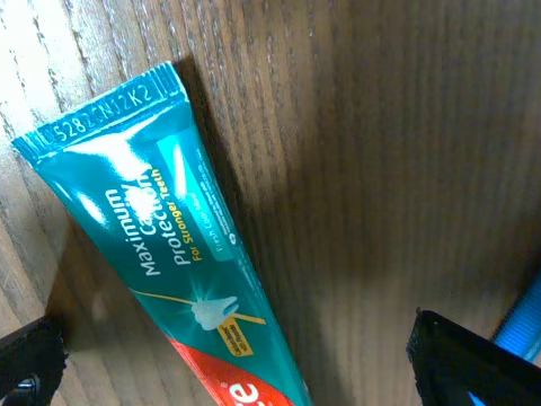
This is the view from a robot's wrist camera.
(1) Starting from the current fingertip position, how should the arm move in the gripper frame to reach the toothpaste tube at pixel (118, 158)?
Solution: 2.0 cm left, 4.9 cm up and 0.4 cm back
